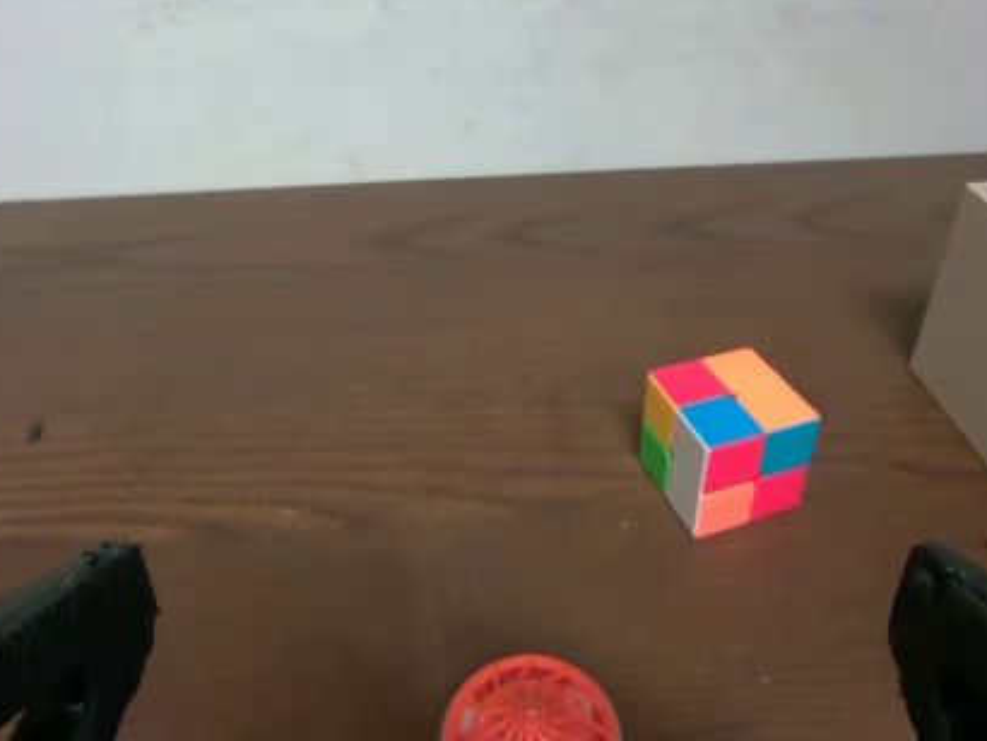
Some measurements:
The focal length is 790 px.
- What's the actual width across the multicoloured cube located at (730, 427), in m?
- 0.073 meters
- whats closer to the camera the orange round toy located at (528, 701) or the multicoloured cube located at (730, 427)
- The orange round toy
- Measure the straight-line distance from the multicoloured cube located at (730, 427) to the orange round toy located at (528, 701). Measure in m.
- 0.122 meters
